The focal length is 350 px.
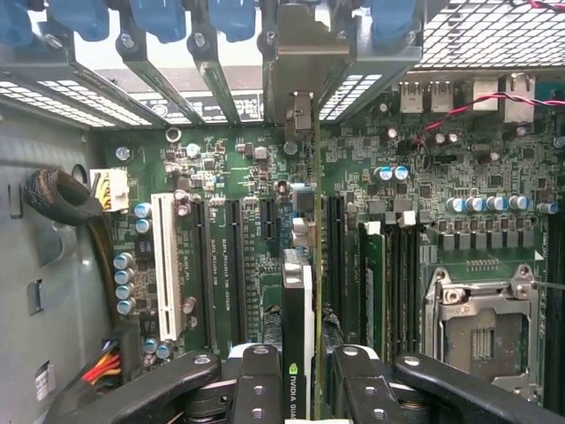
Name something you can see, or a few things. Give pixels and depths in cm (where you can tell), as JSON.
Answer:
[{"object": "gpu", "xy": [296, 296]}, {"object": "green motherboard", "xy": [221, 177], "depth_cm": 21.1}]

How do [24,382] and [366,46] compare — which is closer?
[366,46]

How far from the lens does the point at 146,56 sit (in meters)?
0.10

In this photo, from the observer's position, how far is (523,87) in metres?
0.18

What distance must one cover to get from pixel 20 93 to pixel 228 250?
127 millimetres

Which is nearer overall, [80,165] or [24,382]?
[24,382]

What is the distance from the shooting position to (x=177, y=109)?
163 millimetres

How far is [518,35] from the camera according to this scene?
137 millimetres

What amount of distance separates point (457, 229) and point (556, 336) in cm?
10.0

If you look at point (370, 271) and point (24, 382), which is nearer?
point (24, 382)

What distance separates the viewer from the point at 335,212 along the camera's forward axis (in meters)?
0.21

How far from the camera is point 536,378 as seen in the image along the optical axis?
8.98 inches

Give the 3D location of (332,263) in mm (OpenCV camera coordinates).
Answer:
(31, 29, 213)

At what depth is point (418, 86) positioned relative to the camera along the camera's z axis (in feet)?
0.64

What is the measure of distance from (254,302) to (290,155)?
3.70 inches

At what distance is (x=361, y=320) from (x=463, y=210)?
0.10 m

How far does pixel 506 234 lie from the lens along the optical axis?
216 mm

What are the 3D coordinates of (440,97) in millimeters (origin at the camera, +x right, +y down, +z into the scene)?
(91, -68, 197)
